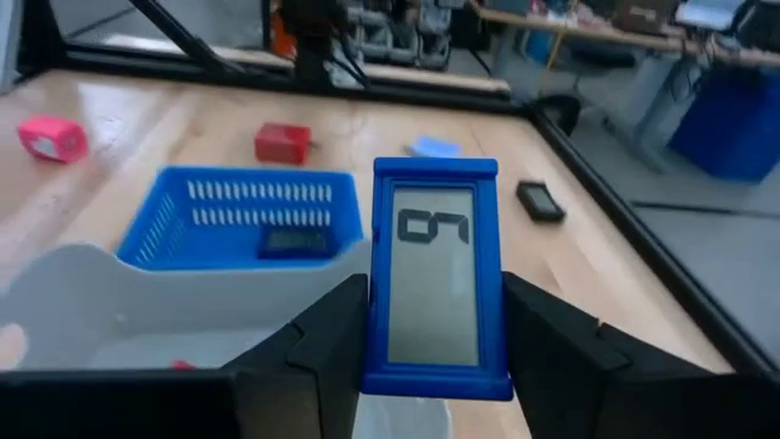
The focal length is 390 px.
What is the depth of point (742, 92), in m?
2.389
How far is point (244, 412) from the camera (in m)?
0.037
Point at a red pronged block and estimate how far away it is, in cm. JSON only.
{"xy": [283, 140], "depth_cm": 42.5}
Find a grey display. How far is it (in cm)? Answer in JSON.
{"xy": [432, 260], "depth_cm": 9.6}
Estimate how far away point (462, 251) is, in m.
0.097
